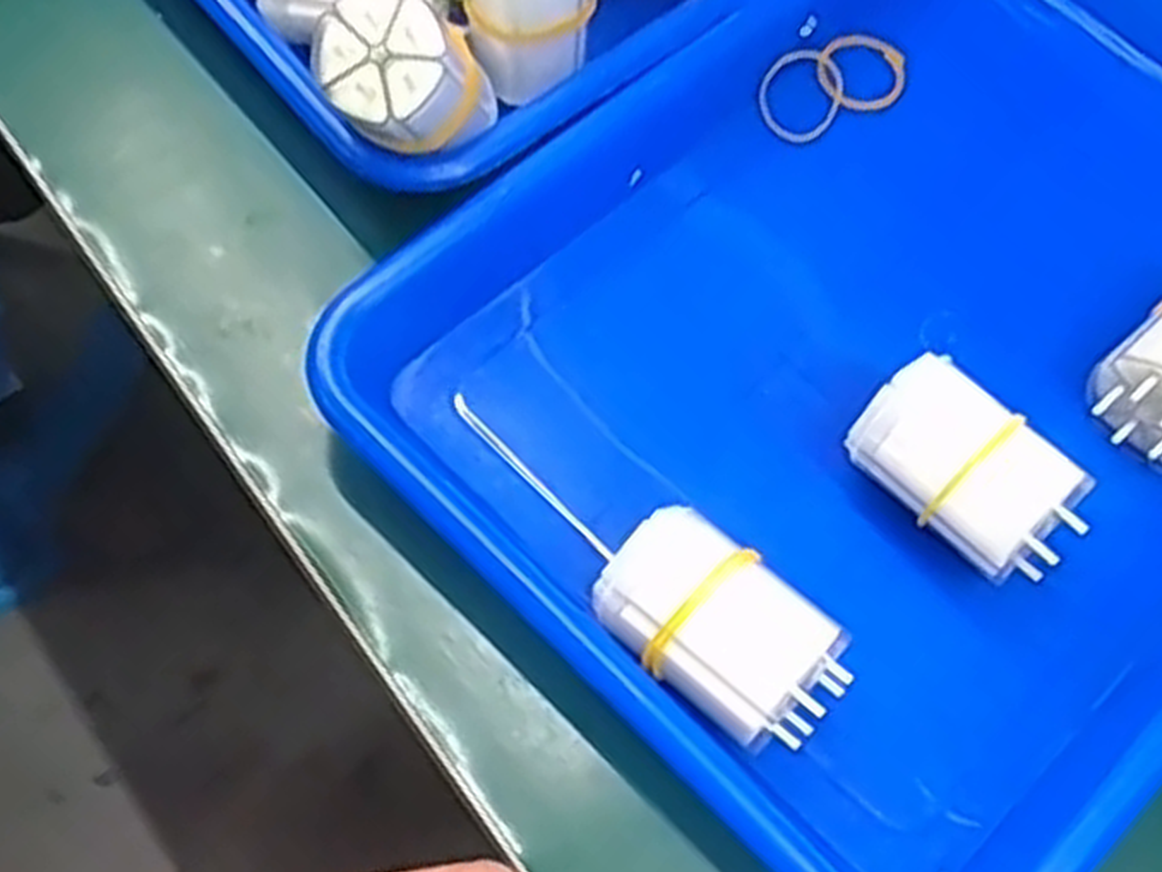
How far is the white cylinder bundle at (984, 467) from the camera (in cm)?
34.8
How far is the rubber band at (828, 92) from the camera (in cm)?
42.2
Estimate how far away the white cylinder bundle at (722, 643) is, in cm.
32.3
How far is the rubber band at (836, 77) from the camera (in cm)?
43.1
